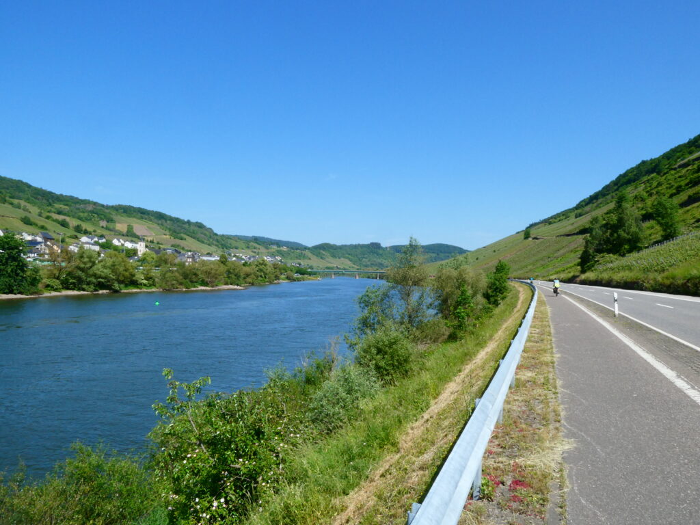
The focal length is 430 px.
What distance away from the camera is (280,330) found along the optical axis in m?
38.8

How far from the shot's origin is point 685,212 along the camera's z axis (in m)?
56.5

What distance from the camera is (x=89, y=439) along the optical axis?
15.6m

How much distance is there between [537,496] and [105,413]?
19723 mm

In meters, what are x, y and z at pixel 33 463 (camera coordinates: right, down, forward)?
(-10.32, 6.53, 13.98)

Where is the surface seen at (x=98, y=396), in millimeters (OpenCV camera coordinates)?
(-12057, 6414, 20609)

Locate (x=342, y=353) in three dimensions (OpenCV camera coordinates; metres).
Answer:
(-0.46, 5.88, 27.66)

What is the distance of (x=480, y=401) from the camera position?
4.06 meters

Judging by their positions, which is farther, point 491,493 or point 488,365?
point 488,365

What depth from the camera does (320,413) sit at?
484 inches

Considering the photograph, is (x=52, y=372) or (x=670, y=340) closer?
(x=670, y=340)

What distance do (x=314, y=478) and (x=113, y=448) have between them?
12610mm

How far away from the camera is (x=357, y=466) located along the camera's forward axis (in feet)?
17.8

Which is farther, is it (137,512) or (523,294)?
(523,294)

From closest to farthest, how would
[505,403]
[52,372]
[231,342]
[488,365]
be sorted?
[505,403] → [488,365] → [52,372] → [231,342]

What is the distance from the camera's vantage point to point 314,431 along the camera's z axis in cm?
1100

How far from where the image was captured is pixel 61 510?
9883 mm

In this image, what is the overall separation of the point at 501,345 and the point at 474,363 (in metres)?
1.41

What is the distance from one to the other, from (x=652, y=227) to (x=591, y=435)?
69.8 m

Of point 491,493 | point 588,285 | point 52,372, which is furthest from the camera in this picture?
point 588,285

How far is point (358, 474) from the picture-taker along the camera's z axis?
17.0 ft

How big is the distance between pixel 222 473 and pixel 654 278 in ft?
97.4

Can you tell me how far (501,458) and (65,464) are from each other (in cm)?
1388
